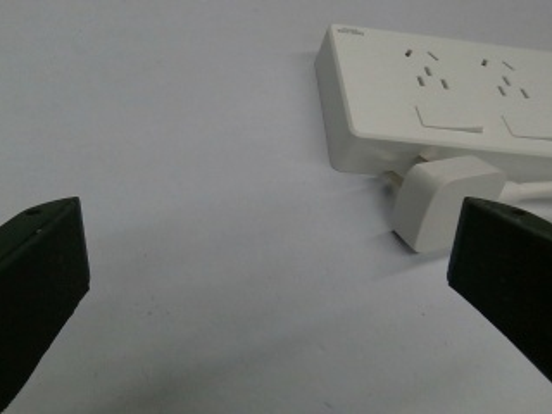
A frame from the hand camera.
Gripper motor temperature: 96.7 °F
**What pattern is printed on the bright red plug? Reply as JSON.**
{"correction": "The plug is not bright red; it is plain white with no visible pattern."}

**Depth estimate for point x=549, y=119, please. Reply in plain English.**
From the lens, point x=549, y=119 is about 7.6 inches away.

**Compare point x=409, y=250 with point x=61, y=371: which one is closer to the camera? Reply in plain English.**
Between point x=409, y=250 and point x=61, y=371, the one closer to the camera is point x=61, y=371.

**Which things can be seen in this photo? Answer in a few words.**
Power strip, plug with cord, gripper jaws, pale surface

**Can you tell me whether point x=464, y=382 or point x=508, y=280 is closer to the camera? Reply in plain English.**
Comparing point x=464, y=382 and point x=508, y=280, the smaller distance from the camera belongs to point x=508, y=280.

**Which is the more distant of point x=104, y=335 and the plug located at x=447, y=199? Reply in plain English.**
Between the plug located at x=447, y=199 and point x=104, y=335, the one that lies farther from the camera is the plug located at x=447, y=199.

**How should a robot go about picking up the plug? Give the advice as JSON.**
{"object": "plug", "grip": "hold the solid body by its sides", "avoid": "pulling on the cord or bending the metal pins"}

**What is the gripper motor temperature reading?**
The gripper motor temperature reads 96.7 °F.

